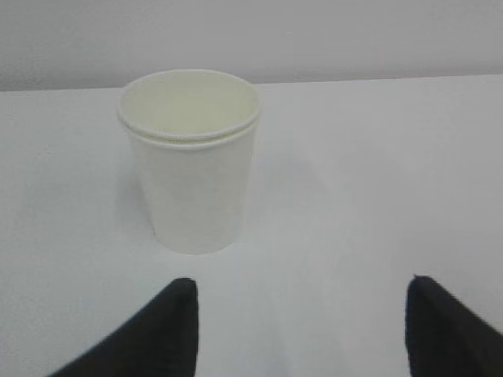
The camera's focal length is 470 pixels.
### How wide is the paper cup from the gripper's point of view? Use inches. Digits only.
2.4

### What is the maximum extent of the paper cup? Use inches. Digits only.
4.0

